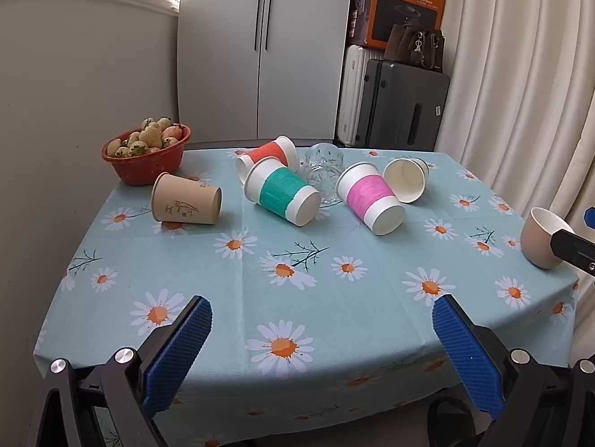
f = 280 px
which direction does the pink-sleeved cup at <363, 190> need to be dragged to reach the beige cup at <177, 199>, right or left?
left
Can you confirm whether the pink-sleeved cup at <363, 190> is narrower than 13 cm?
yes
